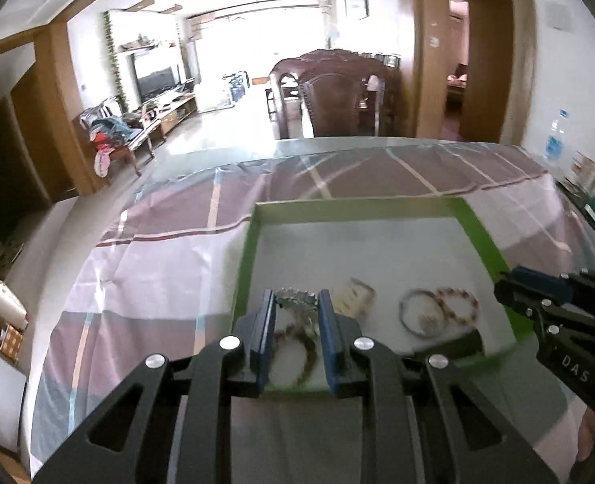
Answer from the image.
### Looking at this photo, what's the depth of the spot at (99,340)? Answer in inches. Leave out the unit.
9.1

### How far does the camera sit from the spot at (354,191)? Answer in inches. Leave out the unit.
16.4

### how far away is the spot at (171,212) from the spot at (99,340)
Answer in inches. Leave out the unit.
10.5

